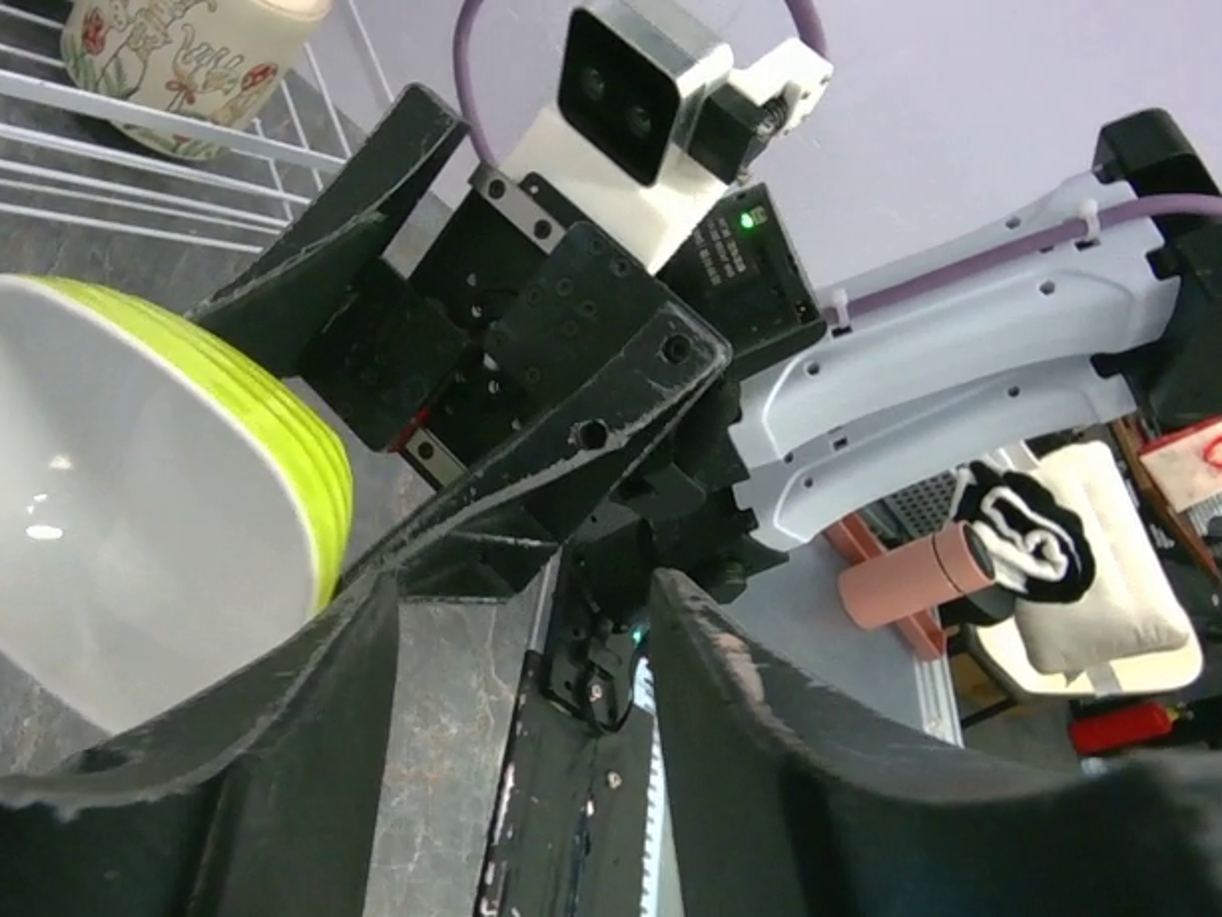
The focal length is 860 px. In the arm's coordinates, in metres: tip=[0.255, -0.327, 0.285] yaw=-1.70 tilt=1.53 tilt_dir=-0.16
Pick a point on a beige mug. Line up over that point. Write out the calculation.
Beige mug: pixel (192, 58)
Going straight down, the gripper lands at: (60, 870)
Offset right in the picture ≈ -0.074 m (measured in the arm's xy plane; from this camera angle, the point appears right of the landing spot)
Offset up in the picture ≈ 0.356 m
Picture right, in the arm's axes = (cos(yaw), sin(yaw)) = (cos(-1.70), sin(-1.70)) = (-0.129, -0.992)
Picture up, in the arm's axes = (-sin(yaw), cos(yaw)) = (0.992, -0.129)
Move = offset right × picture right + offset up × picture up = -0.074 × (-0.129, -0.992) + 0.356 × (0.992, -0.129) = (0.363, 0.027) m
Target = tip + move = (0.255, -0.327) + (0.363, 0.027) = (0.618, -0.300) m
Distance to move = √(0.363² + 0.027²) = 0.364 m
Lined up before the move (within 0.02 m)? 0.364 ≥ 0.02, so no
